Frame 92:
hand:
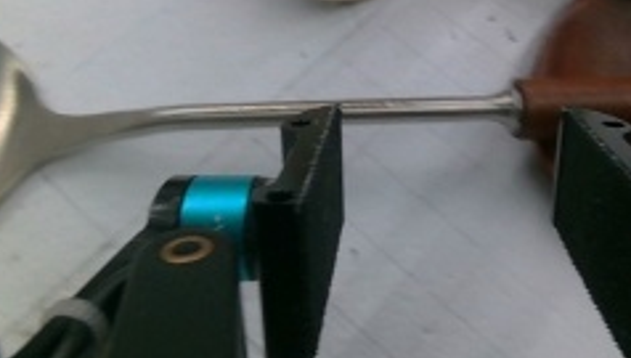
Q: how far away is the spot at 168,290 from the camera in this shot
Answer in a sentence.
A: The z-distance from the camera to the spot at 168,290 is 2.6 in.
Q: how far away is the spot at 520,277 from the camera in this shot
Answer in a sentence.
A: The spot at 520,277 appears at a camera distance of 6.2 in.
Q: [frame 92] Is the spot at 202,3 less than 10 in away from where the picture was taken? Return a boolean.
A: true
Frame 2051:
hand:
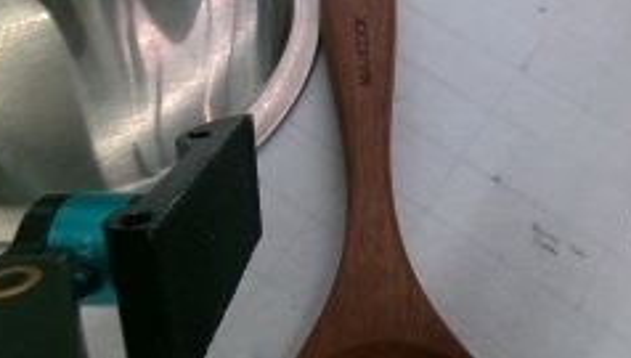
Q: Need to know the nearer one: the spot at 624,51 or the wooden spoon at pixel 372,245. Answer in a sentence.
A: For the spot at 624,51 versus the wooden spoon at pixel 372,245, closer to the camera is the wooden spoon at pixel 372,245.
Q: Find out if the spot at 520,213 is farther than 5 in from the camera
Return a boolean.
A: true
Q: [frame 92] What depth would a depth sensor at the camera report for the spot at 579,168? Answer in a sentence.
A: From the lens, the spot at 579,168 is about 3.6 in away.
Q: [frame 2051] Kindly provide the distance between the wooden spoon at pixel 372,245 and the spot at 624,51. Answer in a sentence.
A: From the wooden spoon at pixel 372,245 to the spot at 624,51 it is 4.5 in.
